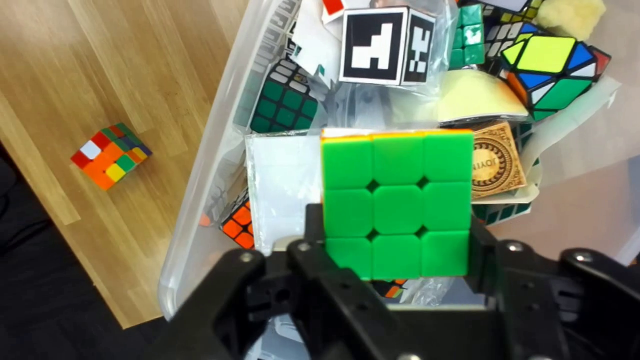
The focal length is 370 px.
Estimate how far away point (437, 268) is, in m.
0.147
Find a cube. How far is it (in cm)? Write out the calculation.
Position in the image: (112, 154)
Edges: (88, 176), (134, 134)
Apparent size = sqrt((134 - 88)**2 + (176 - 134)**2) = 62 px
Actual size ~ 7.3 cm
Depth = focal length * actual size / apparent size = 370 * 7.3 / 62 = 43.6 cm
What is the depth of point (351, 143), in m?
0.136
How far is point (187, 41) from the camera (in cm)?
44.5
